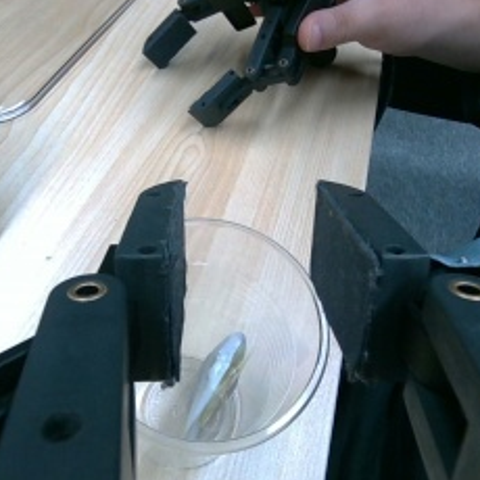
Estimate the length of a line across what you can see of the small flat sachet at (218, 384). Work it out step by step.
Physical span ~ 1.8 cm
Edges: (198, 374), (233, 392)
Apparent span = sqrt((233 - 198)**2 + (392 - 374)**2) = 39 px
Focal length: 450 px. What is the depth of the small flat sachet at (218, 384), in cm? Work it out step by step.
Depth = focal length * physical span / apparent span = 450 * 1.8 / 39 = 20.8 cm
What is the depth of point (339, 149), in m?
0.32
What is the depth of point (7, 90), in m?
0.31
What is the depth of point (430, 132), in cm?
137.9
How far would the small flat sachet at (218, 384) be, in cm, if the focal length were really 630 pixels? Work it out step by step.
Depth = focal length * physical span / apparent span = 630 * 1.8 / 39 = 29.1 cm
